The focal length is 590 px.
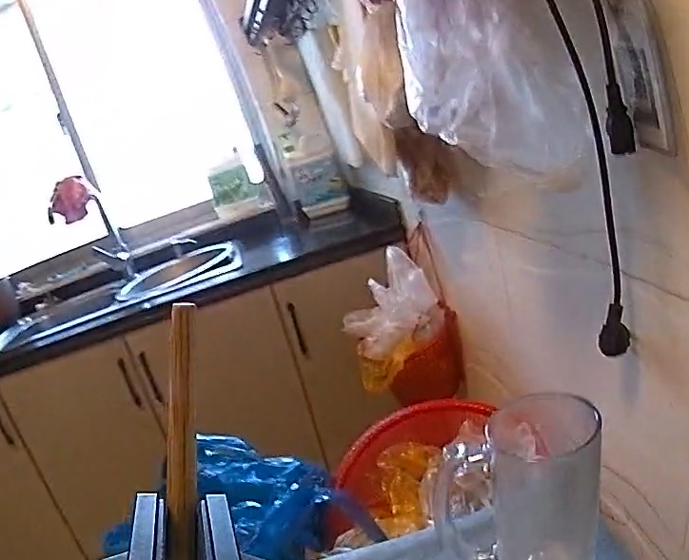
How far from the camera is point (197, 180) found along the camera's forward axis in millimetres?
1869

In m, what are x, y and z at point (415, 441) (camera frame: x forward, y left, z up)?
(0.894, -0.118, -0.246)

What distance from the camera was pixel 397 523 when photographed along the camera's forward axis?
2.573 ft

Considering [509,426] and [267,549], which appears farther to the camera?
[267,549]

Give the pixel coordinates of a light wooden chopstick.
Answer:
(180, 464)

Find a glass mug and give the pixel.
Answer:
[544,511]

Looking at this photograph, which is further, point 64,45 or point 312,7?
point 64,45

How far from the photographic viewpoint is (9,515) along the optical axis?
4.370ft

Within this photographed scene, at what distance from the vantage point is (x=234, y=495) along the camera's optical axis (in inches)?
29.94

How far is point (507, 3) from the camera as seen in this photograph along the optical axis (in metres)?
0.505

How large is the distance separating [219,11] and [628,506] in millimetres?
1701

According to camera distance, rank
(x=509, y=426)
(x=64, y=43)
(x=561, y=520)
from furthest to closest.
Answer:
1. (x=64, y=43)
2. (x=509, y=426)
3. (x=561, y=520)

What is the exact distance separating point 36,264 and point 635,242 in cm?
185.8

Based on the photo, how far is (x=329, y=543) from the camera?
749 millimetres

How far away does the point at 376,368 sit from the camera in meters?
1.179

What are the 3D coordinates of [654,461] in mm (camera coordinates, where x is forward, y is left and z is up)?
(557, -354, -175)

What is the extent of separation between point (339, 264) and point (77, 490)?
894mm

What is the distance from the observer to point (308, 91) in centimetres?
164.7

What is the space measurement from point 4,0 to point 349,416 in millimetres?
1781
